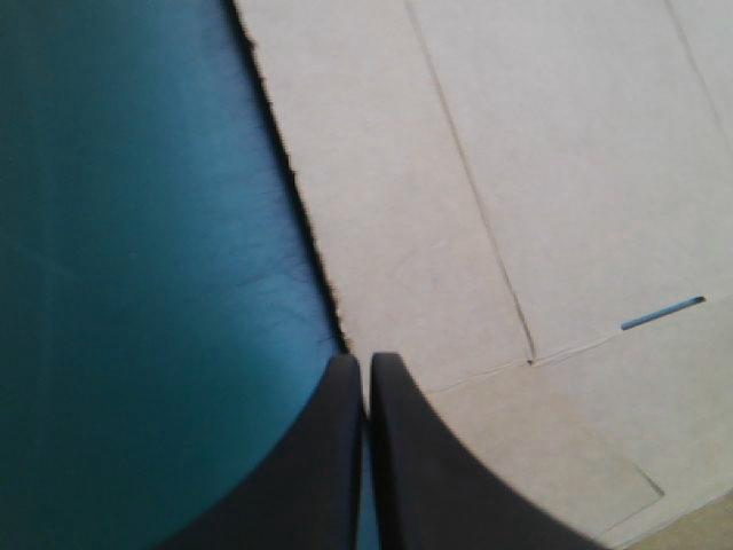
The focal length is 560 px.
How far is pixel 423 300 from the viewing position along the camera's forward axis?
0.31 meters

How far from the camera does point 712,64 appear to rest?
379 millimetres

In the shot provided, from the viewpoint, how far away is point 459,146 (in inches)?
12.88

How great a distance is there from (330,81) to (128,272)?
14.7cm

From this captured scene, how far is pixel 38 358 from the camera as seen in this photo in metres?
0.26

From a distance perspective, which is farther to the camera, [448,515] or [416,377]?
[416,377]

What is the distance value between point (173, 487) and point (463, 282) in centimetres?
17.7

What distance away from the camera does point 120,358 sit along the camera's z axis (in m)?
0.27

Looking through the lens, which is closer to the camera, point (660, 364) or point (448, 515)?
point (448, 515)

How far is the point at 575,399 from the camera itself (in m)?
0.32

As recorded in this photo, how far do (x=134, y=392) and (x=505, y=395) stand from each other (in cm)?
18.8

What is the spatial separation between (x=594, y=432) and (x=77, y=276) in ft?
0.92

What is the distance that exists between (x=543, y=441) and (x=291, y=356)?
14.4 centimetres

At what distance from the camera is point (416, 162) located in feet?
1.05

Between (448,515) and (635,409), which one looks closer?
(448,515)

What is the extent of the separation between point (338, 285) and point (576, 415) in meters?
0.15

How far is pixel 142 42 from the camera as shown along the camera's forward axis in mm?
296

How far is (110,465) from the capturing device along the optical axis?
25.8 cm

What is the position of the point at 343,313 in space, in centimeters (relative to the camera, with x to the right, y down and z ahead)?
(-1.0, 3.5, 29.5)

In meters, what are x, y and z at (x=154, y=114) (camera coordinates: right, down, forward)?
(-0.106, -0.067, 0.291)

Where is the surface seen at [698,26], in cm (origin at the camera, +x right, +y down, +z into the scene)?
(22.4, -14.6, 38.2)
